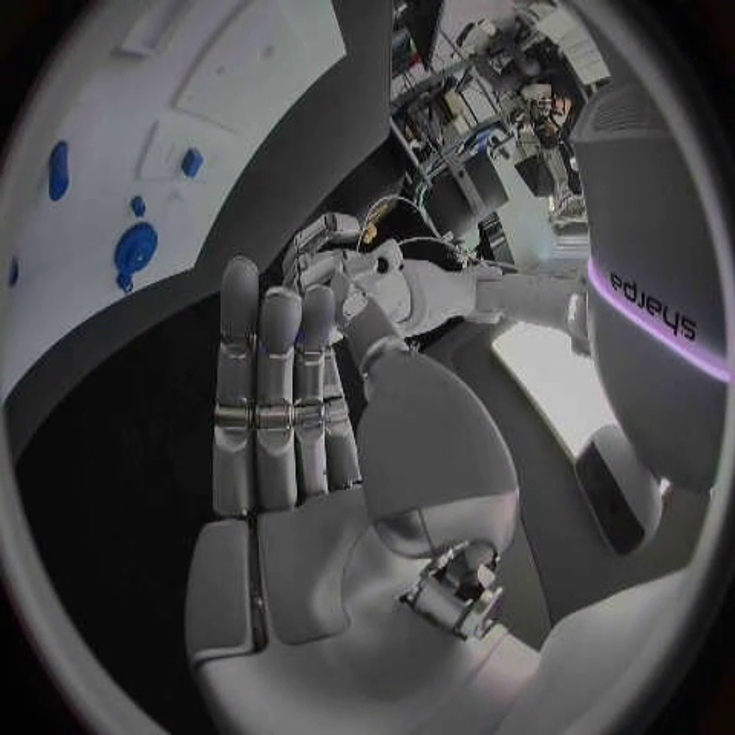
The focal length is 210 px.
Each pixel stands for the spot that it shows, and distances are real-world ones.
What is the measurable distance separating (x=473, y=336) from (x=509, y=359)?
2.142 feet

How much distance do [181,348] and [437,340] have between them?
120.82 inches

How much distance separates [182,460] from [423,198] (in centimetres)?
154.2

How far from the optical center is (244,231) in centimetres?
39.1

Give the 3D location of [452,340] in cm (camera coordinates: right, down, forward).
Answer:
(135.3, -31.5, 291.5)

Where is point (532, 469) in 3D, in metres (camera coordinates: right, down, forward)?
(1.611, 0.776, 1.480)

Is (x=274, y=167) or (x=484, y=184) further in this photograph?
(x=484, y=184)

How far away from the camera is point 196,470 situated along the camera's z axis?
504mm

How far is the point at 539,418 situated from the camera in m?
1.683

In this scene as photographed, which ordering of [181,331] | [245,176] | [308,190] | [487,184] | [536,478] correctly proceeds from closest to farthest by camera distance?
[245,176]
[308,190]
[181,331]
[487,184]
[536,478]

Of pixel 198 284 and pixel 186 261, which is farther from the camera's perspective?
pixel 198 284

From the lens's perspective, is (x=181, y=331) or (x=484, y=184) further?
(x=484, y=184)

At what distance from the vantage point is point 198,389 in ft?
1.995

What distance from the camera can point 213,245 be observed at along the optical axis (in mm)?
322

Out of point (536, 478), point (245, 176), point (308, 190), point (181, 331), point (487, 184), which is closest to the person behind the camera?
point (245, 176)

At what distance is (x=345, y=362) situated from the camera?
140.1 cm

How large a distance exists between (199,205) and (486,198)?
4.443 ft

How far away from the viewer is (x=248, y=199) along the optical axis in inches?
12.30

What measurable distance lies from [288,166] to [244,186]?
10.8 cm

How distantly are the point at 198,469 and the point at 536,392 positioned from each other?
2.755 metres

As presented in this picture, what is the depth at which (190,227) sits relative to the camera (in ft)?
0.733

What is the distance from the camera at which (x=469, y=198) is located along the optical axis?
0.964 meters

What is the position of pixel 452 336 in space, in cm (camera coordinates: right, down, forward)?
(137.8, -37.7, 296.5)
